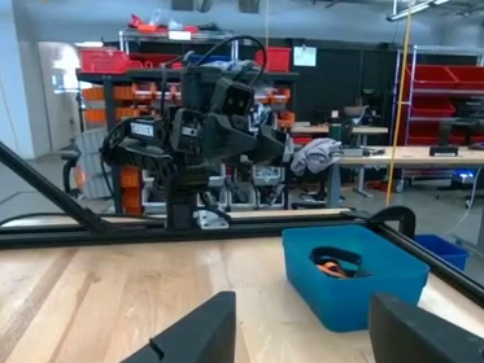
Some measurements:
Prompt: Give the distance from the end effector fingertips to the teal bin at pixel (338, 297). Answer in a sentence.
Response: The teal bin at pixel (338, 297) is located 34.4 cm from the end effector's fingertips.

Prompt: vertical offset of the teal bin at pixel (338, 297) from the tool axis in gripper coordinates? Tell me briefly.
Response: It's 16.0 cm down.

